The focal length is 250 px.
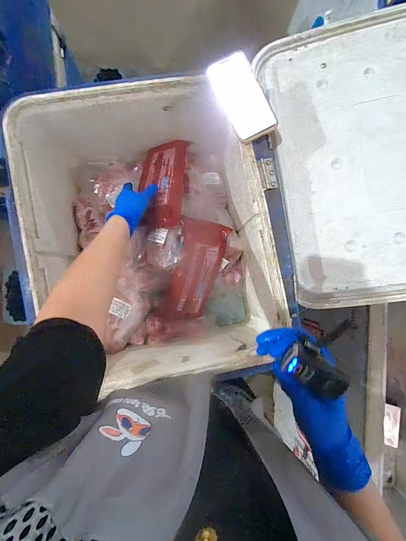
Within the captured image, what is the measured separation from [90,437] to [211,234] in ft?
1.620

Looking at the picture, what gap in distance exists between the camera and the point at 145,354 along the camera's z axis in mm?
611

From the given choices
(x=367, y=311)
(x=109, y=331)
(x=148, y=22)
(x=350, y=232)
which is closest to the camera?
(x=350, y=232)

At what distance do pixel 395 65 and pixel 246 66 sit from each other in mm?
351

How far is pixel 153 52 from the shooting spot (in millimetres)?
1521

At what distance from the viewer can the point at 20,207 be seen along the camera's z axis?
18.84 inches

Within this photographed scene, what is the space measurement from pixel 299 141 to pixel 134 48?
4.934 feet

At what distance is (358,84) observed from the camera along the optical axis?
0.573m

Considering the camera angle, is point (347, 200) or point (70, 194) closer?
point (347, 200)

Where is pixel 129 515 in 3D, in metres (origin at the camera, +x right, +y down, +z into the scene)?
(-0.046, 0.153, 0.159)

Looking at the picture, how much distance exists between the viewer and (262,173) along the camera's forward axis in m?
0.518

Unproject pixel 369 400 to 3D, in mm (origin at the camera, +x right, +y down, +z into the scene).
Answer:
(455, 355, 694)

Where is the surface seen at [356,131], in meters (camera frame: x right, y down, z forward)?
(0.345, -0.313, 0.570)

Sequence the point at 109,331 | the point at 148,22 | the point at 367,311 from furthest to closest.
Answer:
1. the point at 148,22
2. the point at 367,311
3. the point at 109,331

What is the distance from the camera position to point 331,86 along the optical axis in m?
0.581

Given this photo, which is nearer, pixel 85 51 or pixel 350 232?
pixel 350 232

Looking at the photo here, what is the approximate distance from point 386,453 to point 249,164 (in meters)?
1.401

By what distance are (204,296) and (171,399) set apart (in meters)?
0.388

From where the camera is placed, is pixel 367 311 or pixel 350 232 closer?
pixel 350 232

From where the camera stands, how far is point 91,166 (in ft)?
2.326

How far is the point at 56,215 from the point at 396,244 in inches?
30.11

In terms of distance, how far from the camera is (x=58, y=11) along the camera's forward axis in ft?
4.391

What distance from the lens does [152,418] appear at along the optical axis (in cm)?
26.0
